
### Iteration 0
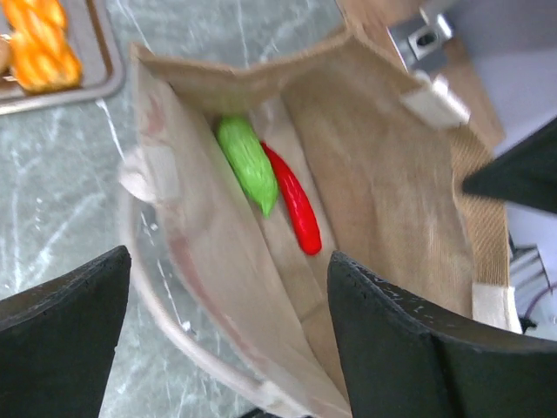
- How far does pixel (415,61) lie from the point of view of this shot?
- about 25.6 in
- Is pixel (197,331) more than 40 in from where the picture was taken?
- no
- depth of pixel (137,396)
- about 16.1 in

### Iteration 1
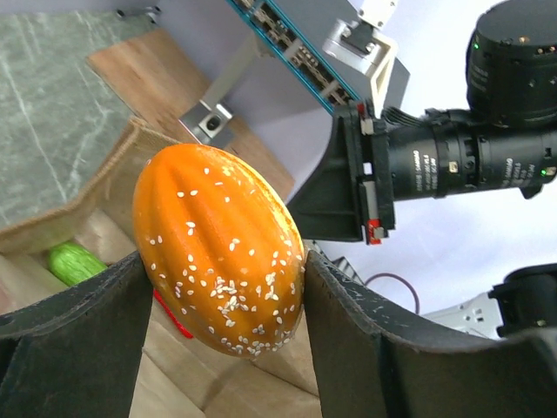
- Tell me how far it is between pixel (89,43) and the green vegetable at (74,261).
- about 16.7 in
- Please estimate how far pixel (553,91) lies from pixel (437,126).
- about 2.5 in
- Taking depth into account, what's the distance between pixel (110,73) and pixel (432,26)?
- about 21.7 in
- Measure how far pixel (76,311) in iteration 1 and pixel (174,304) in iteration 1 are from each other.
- about 1.6 in
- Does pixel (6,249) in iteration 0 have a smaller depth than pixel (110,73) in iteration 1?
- yes
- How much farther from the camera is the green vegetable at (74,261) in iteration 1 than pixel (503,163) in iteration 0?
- 5.8 in
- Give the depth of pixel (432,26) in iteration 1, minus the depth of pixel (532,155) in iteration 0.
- 16.0 in
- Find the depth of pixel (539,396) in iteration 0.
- about 1.9 in
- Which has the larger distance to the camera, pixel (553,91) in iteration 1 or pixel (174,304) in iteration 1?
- pixel (553,91) in iteration 1
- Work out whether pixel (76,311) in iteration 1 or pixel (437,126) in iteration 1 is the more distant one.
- pixel (437,126) in iteration 1
